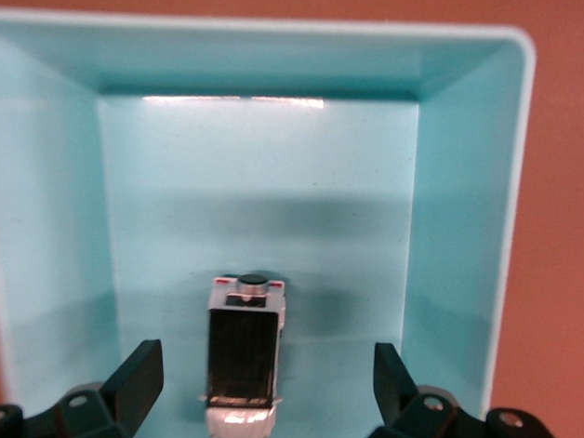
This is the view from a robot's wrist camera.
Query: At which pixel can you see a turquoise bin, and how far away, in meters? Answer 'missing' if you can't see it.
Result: x=457, y=229, 0.205 metres
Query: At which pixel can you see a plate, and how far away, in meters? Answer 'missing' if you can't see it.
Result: missing
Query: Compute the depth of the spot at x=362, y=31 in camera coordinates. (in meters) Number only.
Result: 0.148
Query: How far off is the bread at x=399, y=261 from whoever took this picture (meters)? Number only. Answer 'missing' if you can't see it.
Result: missing
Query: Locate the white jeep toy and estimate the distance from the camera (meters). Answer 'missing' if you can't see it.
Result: x=242, y=360, 0.221 metres
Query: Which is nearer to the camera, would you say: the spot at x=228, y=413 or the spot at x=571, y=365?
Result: spot at x=228, y=413
